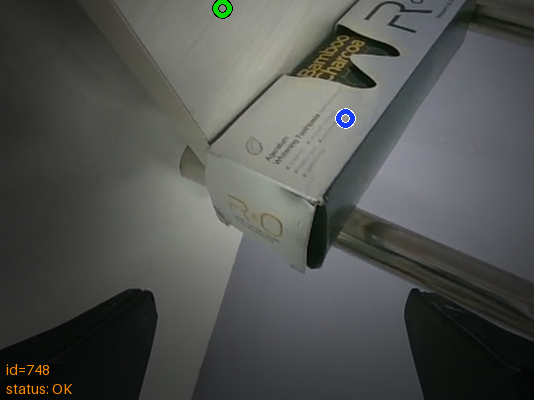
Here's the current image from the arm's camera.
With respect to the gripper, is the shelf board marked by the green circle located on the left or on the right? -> The shelf board marked by the green circle? left.
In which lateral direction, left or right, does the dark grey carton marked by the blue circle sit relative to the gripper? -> Right for the dark grey carton marked by the blue circle.
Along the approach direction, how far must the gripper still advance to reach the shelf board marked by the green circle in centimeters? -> Approximately 7.1 centimetres.
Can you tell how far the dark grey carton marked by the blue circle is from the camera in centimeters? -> Approximately 18.4 centimetres.
